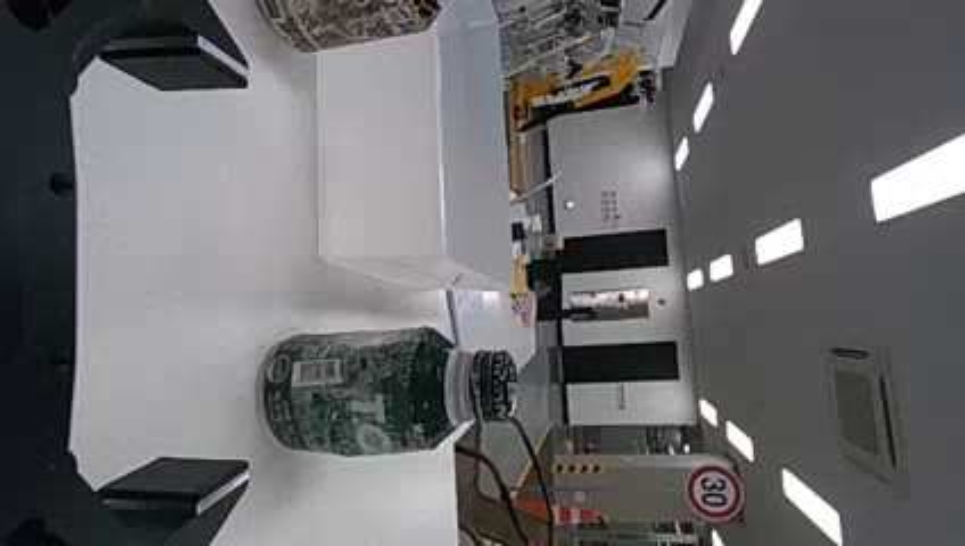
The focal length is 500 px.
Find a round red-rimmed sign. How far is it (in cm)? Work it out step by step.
Position in the image: (715, 485)
Edges: (688, 493), (743, 493)
Size in the image = 743 − 688 = 55 px
True size ≈ 43.8 cm
Distance = focal length × true size ÷ size in the image = 500 × 43.8 ÷ 55 = 398.2 cm
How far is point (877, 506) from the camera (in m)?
3.307
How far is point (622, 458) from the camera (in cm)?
777.9
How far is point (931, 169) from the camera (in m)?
2.528
